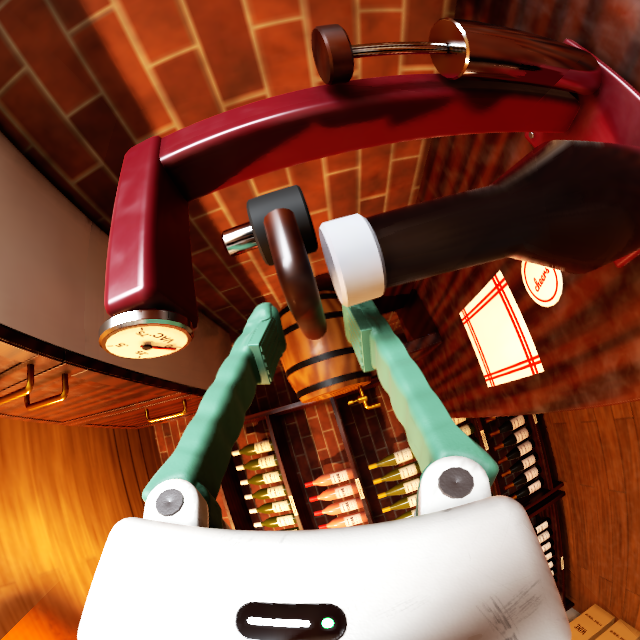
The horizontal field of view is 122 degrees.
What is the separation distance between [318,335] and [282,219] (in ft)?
0.206

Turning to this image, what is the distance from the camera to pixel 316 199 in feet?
2.140

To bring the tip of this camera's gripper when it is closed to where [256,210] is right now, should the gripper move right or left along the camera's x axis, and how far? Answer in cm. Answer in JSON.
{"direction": "left", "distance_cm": 2.8}

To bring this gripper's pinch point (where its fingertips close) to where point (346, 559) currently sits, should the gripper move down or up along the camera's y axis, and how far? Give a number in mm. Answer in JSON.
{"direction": "down", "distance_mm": 42}

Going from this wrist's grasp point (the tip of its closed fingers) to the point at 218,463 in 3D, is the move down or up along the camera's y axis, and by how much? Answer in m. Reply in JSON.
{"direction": "down", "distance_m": 0.050}

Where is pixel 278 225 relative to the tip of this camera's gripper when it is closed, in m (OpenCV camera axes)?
(-0.013, -0.040, -0.060)

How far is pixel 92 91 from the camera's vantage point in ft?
0.815

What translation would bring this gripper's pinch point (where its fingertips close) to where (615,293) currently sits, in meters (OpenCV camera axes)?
(0.355, -0.033, 0.055)

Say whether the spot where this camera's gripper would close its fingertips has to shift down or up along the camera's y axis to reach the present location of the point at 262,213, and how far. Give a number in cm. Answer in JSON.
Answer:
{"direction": "up", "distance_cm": 5.4}

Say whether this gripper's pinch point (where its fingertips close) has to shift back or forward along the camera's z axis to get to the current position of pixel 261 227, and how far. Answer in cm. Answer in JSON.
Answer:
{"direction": "back", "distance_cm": 3.5}

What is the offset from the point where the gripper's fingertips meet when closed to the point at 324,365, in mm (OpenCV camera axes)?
(17, 131, 692)

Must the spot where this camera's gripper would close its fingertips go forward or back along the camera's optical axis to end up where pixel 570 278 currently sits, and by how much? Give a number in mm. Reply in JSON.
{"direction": "forward", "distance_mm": 131}

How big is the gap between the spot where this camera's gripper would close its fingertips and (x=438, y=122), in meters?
0.186

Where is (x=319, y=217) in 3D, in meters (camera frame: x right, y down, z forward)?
(-0.001, -0.255, 0.718)

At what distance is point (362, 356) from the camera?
0.470 feet

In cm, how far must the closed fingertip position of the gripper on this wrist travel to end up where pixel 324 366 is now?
70.5

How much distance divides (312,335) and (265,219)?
62 millimetres

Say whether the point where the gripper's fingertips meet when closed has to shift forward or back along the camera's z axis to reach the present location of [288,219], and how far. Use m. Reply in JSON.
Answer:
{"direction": "back", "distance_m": 0.058}

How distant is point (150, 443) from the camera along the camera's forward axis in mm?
1901

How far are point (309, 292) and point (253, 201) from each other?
0.067m
